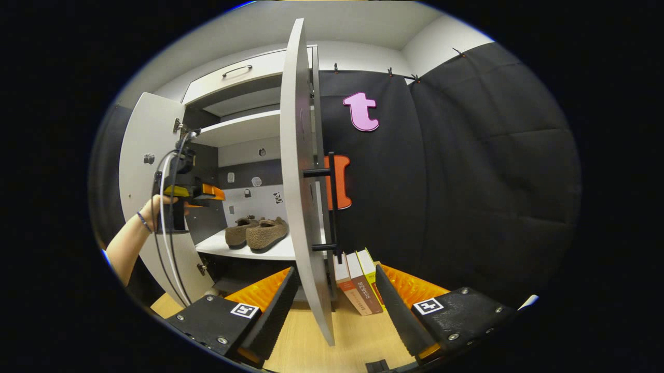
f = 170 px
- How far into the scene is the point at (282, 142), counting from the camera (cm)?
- Around 14.5 centimeters
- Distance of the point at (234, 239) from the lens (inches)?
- Around 18.5 inches
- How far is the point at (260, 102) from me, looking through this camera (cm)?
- Around 60.1 centimeters
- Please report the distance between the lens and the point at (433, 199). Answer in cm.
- Around 89.4 centimeters
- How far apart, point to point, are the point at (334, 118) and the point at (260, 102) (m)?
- Around 0.428 meters
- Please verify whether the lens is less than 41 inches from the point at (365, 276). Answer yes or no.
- Yes
